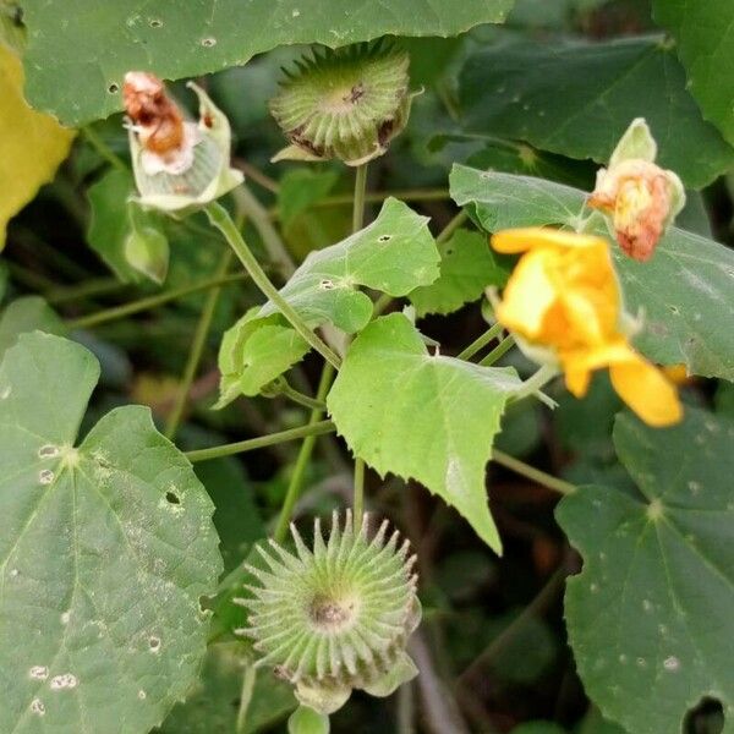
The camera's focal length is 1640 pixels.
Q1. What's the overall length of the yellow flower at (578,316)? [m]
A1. 0.026

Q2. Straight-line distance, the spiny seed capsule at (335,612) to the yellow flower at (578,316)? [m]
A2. 0.057

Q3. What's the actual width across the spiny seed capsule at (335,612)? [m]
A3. 0.021

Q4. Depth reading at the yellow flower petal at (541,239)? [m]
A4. 0.172

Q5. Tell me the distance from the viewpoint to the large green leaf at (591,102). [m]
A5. 0.266

